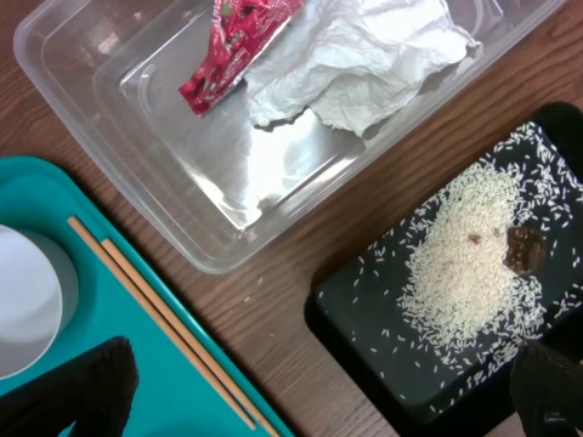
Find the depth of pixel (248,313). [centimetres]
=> I'd say 35.1 centimetres.
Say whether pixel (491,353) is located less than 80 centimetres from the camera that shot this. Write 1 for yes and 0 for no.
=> 1
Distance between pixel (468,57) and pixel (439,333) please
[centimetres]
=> roughly 23.4 centimetres
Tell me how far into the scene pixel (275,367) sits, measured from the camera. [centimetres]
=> Pixel (275,367) sits about 35.5 centimetres away.
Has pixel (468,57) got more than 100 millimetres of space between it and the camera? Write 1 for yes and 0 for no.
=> 1
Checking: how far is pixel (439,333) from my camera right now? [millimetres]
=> Maybe 345 millimetres.
